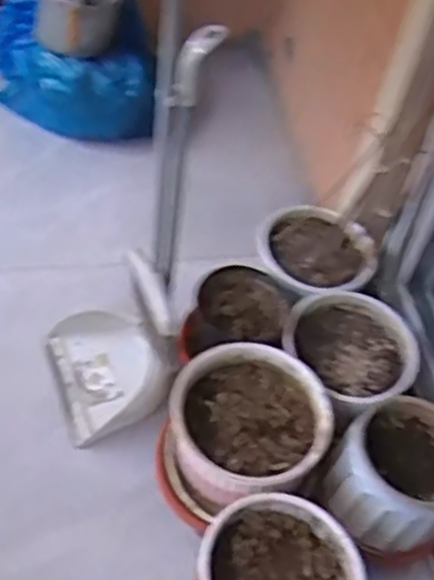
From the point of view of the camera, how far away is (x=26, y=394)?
53.53 inches

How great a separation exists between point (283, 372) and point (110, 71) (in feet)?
2.565

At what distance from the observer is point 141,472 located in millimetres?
1307

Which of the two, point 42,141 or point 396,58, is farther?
point 42,141

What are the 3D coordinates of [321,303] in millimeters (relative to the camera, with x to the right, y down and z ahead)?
(188, 24, 1371)

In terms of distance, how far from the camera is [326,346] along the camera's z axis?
4.411ft

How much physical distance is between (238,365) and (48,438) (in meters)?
0.374

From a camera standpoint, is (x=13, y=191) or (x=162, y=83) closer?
(x=162, y=83)

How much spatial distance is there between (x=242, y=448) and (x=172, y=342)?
0.662 feet

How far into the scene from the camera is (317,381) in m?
1.209

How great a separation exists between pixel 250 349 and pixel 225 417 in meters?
0.118

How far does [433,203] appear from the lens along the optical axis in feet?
4.287

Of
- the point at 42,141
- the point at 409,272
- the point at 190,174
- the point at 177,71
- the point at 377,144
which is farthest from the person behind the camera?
the point at 42,141

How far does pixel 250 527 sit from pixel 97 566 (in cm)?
30.3

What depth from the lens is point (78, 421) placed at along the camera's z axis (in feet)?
4.423

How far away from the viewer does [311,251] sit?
1.430 m

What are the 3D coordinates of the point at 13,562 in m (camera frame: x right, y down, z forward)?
(-0.329, 0.439, 1.197)

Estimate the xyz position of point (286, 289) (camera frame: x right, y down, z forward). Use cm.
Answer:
(12.5, -0.3, 136.1)

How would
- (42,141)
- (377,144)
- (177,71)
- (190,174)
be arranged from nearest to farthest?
(177,71)
(377,144)
(190,174)
(42,141)

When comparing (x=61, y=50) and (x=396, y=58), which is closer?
(x=396, y=58)

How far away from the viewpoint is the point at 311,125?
1.652 m

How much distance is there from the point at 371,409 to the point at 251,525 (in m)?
0.265

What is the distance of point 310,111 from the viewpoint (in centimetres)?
164.8
